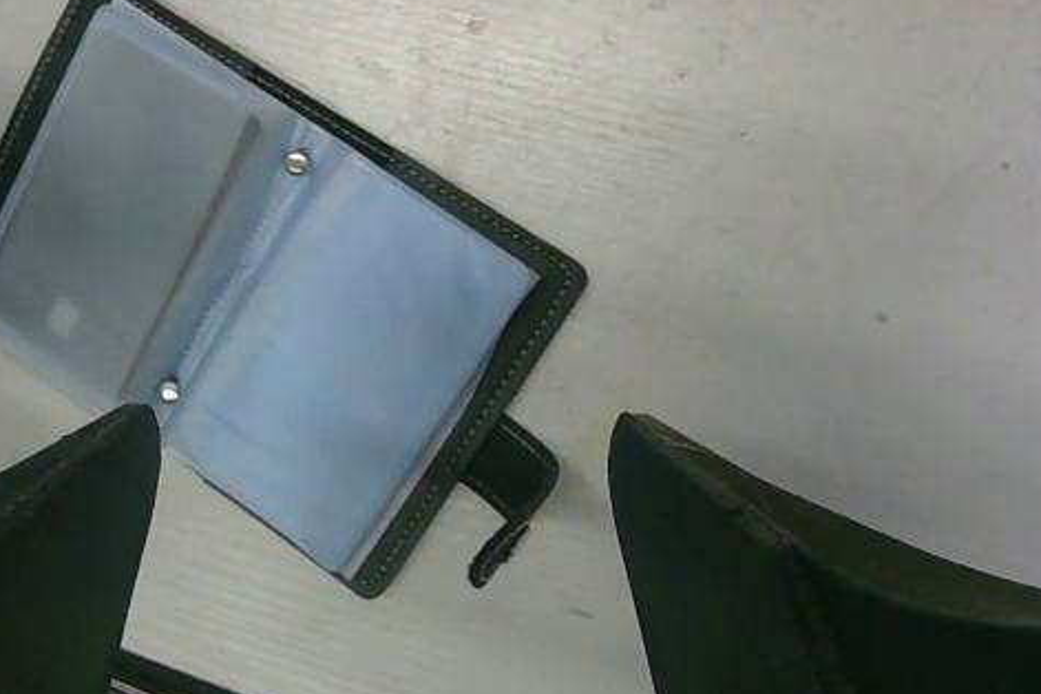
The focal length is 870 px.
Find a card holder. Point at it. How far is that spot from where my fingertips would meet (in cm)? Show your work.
Where the fingertips would meet: at (382, 425), depth ≈ 14.9 cm
Card holder: at (195, 246), depth ≈ 22.9 cm
Ahead = object depth - fingertip depth = 22.9 - 14.9 = 8.0 cm
Right of the fingertips ≈ -5.1 cm
Down from the fingertips ≈ -3.7 cm
Straight-line distance = sqrt(ahead^2 + right^2 + down^2) = sqrt(8.0^2 + (-5.1)^2 + (-3.7)^2) = 10.2 cm
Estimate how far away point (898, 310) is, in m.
0.196
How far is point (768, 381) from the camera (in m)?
0.205
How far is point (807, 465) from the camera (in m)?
0.204
